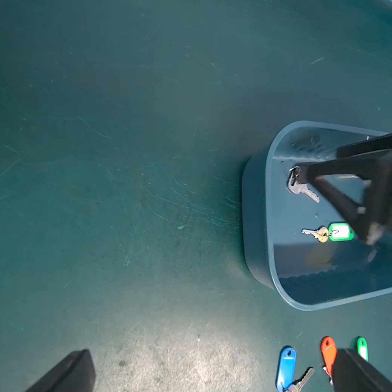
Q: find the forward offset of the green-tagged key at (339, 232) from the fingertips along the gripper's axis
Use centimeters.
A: 21.7 centimeters more.
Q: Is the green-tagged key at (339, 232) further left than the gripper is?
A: No
